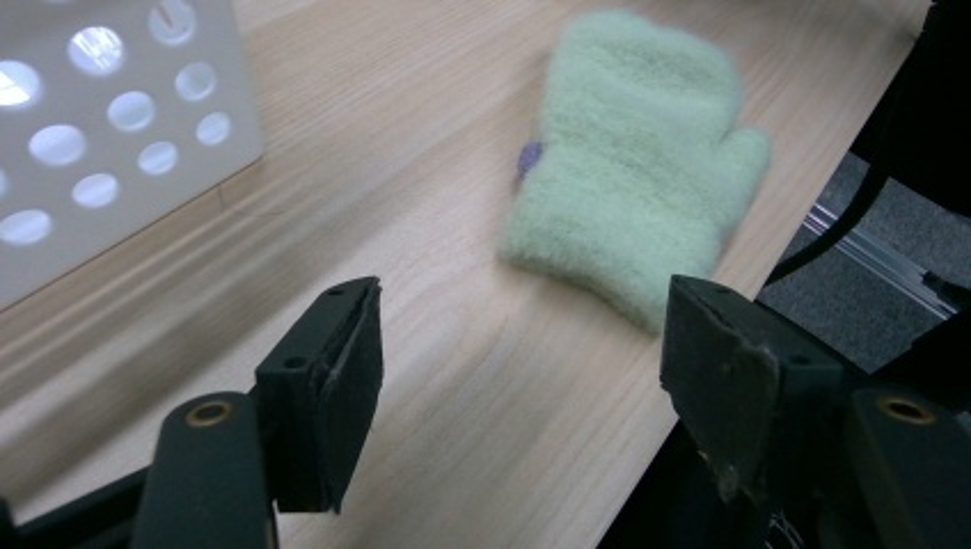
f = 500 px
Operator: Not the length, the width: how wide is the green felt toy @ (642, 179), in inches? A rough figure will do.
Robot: Roughly 3 in.
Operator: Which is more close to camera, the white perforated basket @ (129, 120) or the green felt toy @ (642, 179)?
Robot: It's the white perforated basket.
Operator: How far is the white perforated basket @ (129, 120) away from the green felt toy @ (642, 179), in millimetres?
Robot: Approximately 131 mm.
